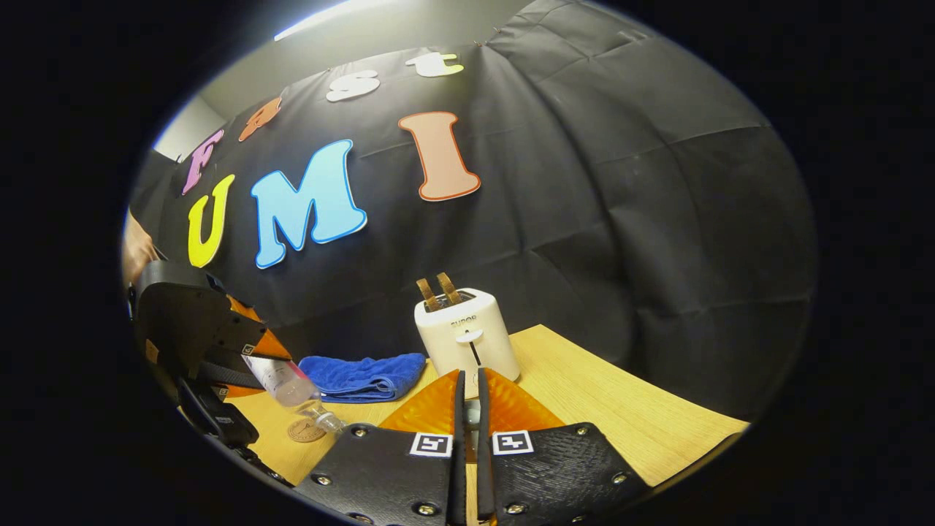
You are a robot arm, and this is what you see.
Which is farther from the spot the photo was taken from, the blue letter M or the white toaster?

The blue letter M

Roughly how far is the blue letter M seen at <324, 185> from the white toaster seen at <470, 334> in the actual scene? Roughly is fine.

Roughly 51cm

